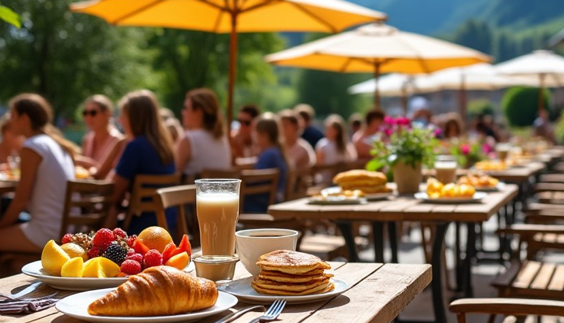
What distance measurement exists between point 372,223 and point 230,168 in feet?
6.82

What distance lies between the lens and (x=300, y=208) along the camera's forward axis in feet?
13.9

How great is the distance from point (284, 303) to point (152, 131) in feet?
13.1

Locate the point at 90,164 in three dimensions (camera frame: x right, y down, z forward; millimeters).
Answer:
(-1719, 25, 7875)

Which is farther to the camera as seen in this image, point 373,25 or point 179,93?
point 179,93

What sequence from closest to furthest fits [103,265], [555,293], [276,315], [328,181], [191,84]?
1. [276,315]
2. [103,265]
3. [555,293]
4. [328,181]
5. [191,84]

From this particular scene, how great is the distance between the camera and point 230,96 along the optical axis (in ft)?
27.2

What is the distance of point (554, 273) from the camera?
15.1 ft

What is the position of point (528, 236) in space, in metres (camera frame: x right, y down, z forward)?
(1.44, 0.44, 5.04)

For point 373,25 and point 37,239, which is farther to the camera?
point 373,25

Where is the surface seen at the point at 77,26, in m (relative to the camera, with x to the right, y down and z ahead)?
(-8.18, -5.39, 35.00)

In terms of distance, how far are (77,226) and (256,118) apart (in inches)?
159

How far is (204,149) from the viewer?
6.56 metres

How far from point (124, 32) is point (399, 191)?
105 feet

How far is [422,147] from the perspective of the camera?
507cm

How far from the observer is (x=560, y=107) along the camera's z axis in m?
41.4

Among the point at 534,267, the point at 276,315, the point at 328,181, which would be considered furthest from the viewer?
the point at 328,181

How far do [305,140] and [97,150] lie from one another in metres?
3.74

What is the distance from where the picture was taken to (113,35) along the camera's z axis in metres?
35.3

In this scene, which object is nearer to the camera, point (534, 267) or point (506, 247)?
point (534, 267)

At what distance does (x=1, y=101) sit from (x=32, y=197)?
31.7 metres

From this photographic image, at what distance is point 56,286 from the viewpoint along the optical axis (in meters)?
2.15

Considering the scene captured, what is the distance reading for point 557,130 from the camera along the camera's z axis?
2851 centimetres
